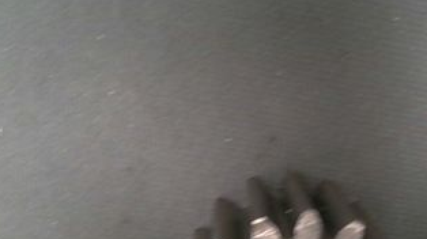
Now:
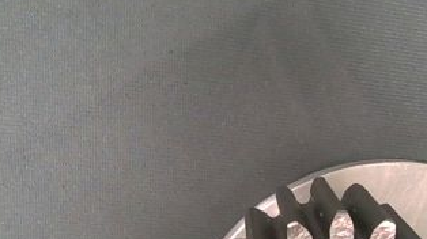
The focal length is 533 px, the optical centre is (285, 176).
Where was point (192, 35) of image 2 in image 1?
out of view
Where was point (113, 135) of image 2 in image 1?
out of view
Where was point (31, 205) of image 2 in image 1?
out of view
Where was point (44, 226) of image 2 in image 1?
out of view
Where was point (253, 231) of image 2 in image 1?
on the gripper
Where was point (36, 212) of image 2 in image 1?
out of view
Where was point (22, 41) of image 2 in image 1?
out of view
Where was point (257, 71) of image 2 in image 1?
out of view
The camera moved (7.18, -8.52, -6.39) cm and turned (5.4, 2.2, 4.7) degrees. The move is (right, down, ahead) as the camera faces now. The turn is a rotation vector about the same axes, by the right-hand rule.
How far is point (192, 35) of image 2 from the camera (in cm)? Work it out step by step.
In image 1: out of view, so can't triangulate
Estimated depth ≈ 16.0 cm
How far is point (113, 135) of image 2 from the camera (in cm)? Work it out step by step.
In image 1: out of view, so can't triangulate
Estimated depth ≈ 16.2 cm
